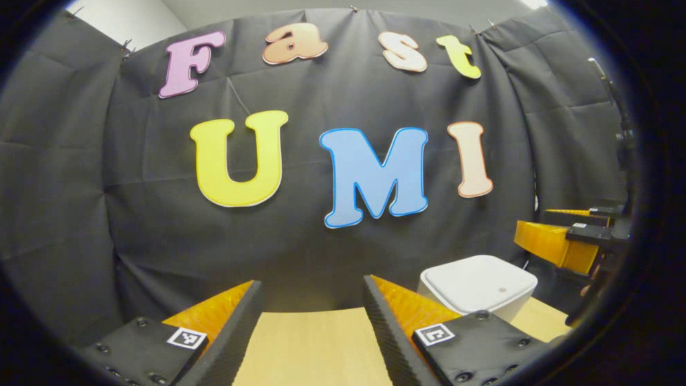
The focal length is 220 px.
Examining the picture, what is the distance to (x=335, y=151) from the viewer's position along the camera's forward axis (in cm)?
47.9

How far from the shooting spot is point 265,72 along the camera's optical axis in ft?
1.357

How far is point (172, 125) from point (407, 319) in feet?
2.071

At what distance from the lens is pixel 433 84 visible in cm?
45.0

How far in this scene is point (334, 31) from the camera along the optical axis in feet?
1.349

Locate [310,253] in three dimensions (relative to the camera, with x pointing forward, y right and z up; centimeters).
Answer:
(50.3, -7.4, -16.5)

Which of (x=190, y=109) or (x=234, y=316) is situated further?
(x=190, y=109)

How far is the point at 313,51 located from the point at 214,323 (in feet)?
1.834

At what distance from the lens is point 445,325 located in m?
0.073

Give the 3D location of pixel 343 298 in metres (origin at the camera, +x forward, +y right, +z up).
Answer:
(0.527, 0.011, -0.318)

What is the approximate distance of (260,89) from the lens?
0.424 meters

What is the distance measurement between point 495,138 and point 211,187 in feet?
2.476

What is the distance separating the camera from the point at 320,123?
0.459m

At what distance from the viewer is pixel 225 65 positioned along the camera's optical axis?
39.8 cm

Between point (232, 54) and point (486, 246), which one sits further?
point (486, 246)

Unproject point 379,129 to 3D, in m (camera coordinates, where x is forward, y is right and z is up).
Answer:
(0.477, 0.085, 0.161)

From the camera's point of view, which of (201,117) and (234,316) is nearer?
(234,316)

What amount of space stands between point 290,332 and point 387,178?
500mm

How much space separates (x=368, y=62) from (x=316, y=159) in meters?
0.288

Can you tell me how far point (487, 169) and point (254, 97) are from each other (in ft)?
2.095

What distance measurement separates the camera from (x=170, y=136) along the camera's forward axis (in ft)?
1.383
